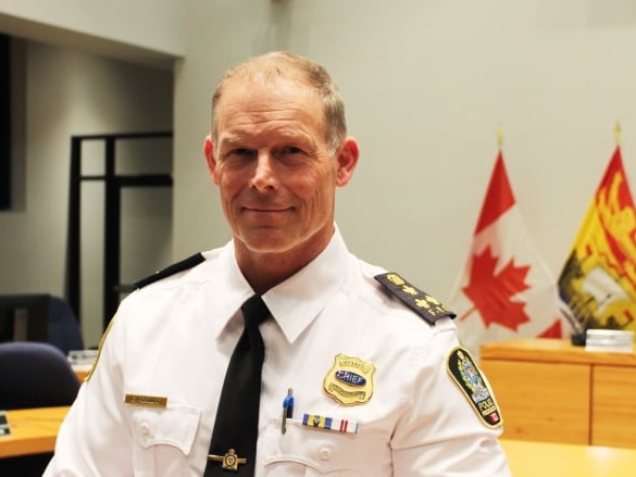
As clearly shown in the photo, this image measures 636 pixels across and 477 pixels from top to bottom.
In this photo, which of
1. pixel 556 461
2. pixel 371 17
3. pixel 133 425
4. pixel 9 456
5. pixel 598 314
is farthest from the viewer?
pixel 371 17

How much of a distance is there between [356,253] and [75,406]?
5891 mm

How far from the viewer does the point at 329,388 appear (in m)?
1.47

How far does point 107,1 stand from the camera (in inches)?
292

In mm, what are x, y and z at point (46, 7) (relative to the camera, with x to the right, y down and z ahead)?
(-1767, -1506, 6906)

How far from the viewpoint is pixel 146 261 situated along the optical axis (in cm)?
1003

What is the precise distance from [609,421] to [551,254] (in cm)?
229

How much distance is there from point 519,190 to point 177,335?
5515mm

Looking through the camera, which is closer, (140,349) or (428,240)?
(140,349)

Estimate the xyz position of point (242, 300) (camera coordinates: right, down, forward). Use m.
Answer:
(-0.11, 0.09, 1.57)

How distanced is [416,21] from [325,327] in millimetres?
6024

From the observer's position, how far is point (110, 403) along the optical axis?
1597 mm

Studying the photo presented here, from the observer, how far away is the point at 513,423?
4723mm

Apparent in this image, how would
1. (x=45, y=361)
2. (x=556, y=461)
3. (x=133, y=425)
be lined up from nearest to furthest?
(x=133, y=425)
(x=556, y=461)
(x=45, y=361)

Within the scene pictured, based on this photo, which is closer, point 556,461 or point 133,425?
point 133,425

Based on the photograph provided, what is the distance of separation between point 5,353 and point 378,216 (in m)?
3.54

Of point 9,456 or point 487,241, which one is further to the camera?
point 487,241

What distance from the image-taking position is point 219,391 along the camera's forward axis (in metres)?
1.53

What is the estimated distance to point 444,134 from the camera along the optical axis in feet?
23.4

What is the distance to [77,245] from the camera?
32.7 feet

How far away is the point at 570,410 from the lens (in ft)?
15.2

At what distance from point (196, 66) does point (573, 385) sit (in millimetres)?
4481

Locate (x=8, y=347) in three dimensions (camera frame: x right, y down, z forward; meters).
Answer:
(-1.26, 0.44, 4.34)
